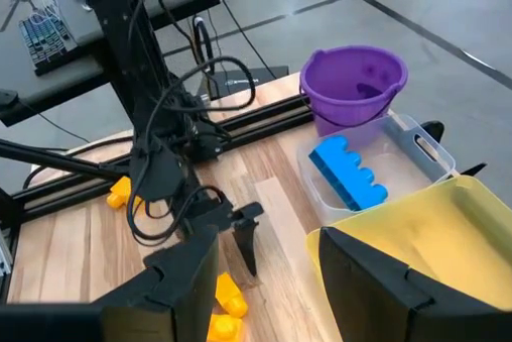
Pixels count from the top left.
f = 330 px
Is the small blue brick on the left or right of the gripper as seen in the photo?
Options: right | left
right

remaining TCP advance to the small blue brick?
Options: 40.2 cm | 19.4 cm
40.2 cm

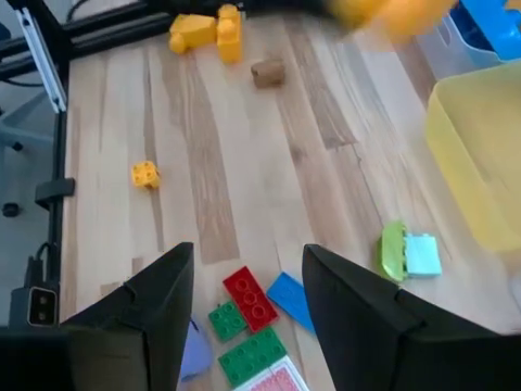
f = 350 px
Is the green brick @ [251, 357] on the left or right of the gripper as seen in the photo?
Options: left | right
right

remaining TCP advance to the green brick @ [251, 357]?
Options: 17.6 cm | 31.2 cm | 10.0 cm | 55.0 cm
17.6 cm

